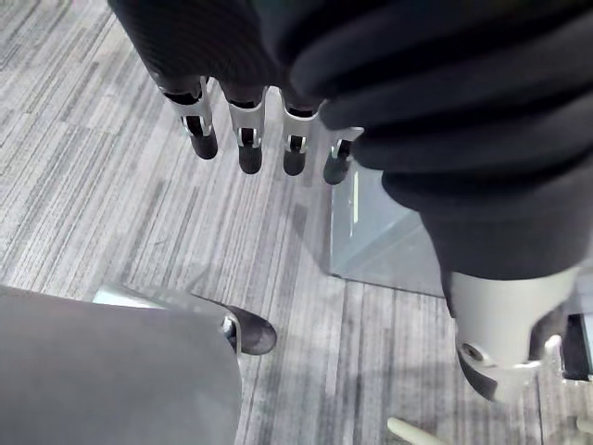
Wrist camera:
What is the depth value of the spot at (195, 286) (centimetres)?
The camera is 52.0 centimetres from the spot at (195, 286).
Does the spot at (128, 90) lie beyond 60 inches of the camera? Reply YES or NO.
NO.
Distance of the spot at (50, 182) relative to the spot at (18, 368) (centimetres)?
Around 64.2 centimetres, point to point.
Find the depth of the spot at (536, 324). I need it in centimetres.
8.9 centimetres or so.
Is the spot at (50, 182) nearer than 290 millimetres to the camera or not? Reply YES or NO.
NO.
